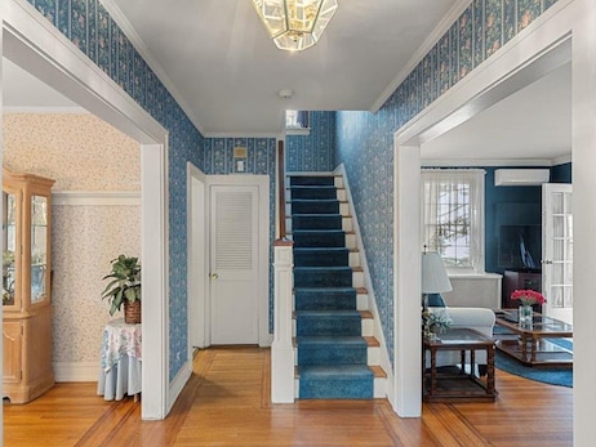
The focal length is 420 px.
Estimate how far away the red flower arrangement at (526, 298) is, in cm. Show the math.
Edges: (510, 297), (545, 297)
Physical size ≈ 38.4 cm
Apparent size = 545 - 510 = 35 px
Distance = focal length * physical size / apparent size = 420 * 38.4 / 35 = 460.8 cm
